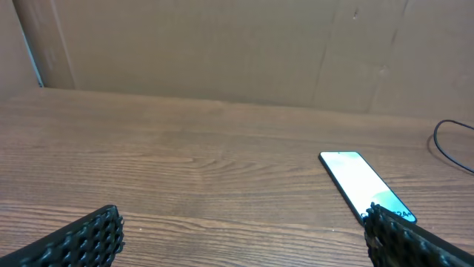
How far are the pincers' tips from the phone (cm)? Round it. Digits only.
32
